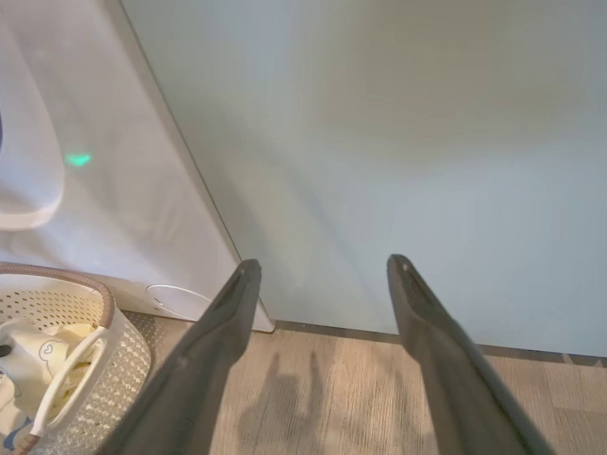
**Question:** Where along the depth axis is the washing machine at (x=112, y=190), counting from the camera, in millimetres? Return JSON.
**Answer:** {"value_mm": 270}

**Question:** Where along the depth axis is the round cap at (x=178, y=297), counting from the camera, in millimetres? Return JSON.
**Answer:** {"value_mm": 424}

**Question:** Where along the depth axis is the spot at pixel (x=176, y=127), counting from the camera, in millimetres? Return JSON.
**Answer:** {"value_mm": 206}

